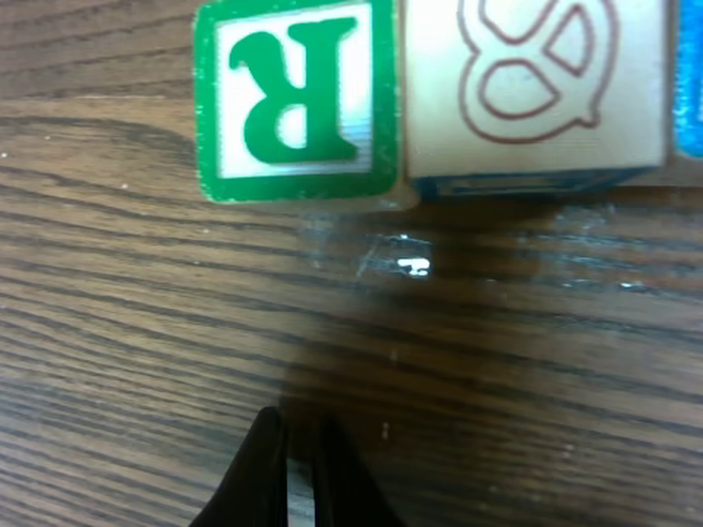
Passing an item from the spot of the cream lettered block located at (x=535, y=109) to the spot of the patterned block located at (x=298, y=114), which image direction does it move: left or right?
Left
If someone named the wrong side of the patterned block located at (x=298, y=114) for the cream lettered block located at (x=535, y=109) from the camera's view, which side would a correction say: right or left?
Right
